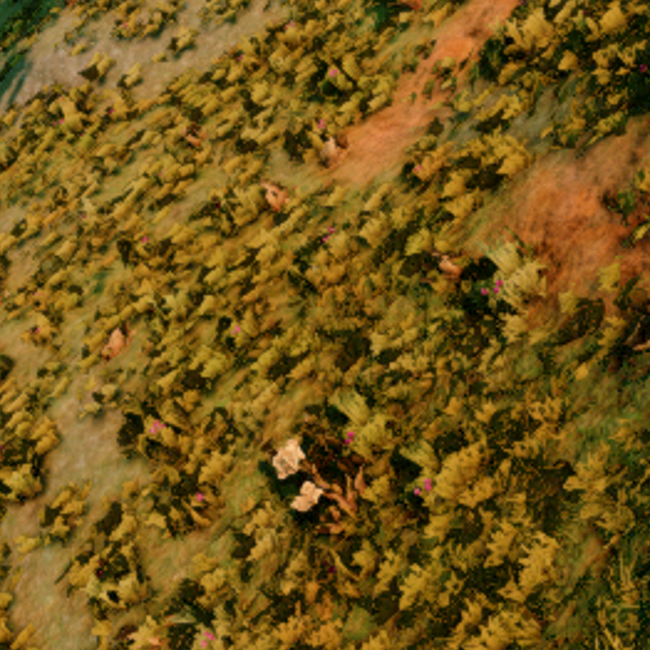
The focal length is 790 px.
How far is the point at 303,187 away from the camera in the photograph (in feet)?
29.4

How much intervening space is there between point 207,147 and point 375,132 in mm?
2583

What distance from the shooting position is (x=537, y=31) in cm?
773

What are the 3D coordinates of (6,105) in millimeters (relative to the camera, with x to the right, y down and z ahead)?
(-5531, -3728, 14049)

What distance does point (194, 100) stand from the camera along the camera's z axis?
11542 millimetres

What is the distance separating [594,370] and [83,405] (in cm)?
537

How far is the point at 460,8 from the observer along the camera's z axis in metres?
9.75

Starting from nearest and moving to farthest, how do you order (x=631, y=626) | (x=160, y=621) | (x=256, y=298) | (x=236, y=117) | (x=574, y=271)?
(x=631, y=626), (x=574, y=271), (x=160, y=621), (x=256, y=298), (x=236, y=117)

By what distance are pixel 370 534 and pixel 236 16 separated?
32.4 feet

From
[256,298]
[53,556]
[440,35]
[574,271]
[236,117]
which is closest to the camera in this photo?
[574,271]

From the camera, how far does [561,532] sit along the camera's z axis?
160 inches

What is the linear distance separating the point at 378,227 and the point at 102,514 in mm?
3642

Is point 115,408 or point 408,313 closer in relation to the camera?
point 408,313

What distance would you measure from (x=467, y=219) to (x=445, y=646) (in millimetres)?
3689

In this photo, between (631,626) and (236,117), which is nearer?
(631,626)

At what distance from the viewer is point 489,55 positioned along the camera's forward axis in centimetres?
806

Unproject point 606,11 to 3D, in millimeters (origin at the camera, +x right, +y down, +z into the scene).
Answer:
(2353, -2592, 6998)

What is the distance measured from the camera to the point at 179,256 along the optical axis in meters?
9.02

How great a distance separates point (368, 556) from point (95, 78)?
10600 millimetres

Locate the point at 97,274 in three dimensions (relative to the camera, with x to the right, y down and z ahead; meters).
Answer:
(-2.75, -0.57, 9.63)

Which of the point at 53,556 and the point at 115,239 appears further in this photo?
the point at 115,239

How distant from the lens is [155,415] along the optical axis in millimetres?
7334

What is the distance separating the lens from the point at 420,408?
5.65 metres
